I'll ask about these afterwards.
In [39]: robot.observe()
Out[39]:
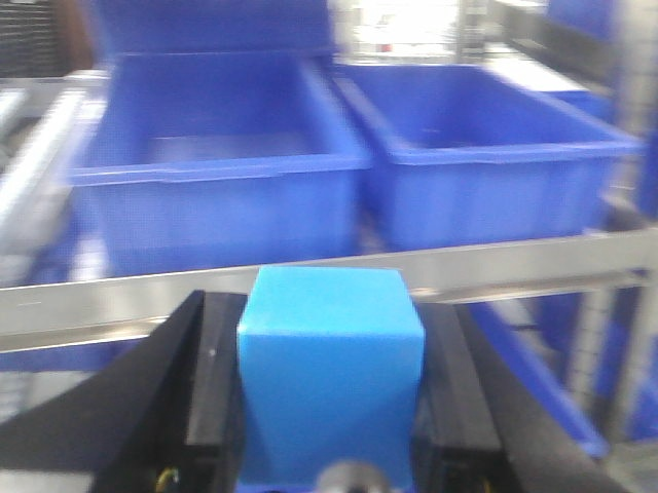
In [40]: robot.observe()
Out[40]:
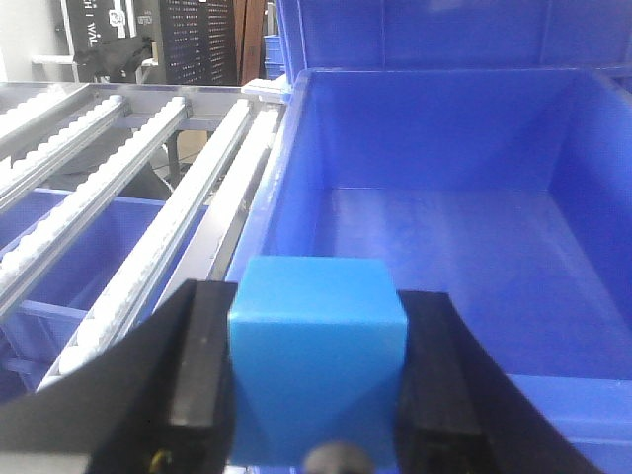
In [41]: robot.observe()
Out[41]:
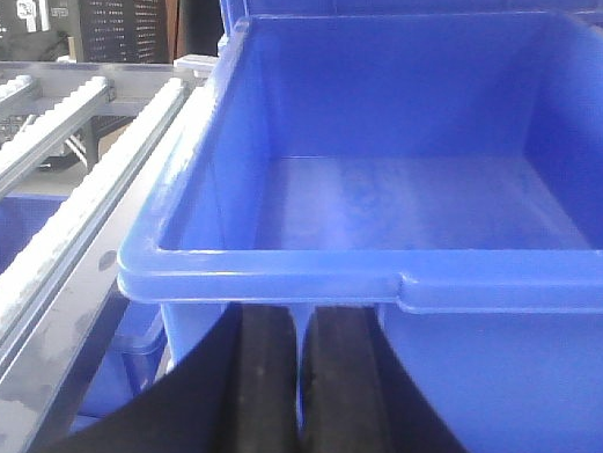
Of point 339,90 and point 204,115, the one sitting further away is point 339,90.
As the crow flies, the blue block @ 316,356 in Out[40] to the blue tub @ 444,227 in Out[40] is 0.53 metres.
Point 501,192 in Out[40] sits 0.65 metres from the camera.
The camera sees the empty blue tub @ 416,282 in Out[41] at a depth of 0.23 metres.
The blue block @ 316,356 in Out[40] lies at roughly 0.09 metres from the camera.
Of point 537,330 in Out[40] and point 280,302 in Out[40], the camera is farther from point 537,330 in Out[40].
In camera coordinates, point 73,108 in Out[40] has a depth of 1.09 metres.
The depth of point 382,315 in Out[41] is 0.25 metres.
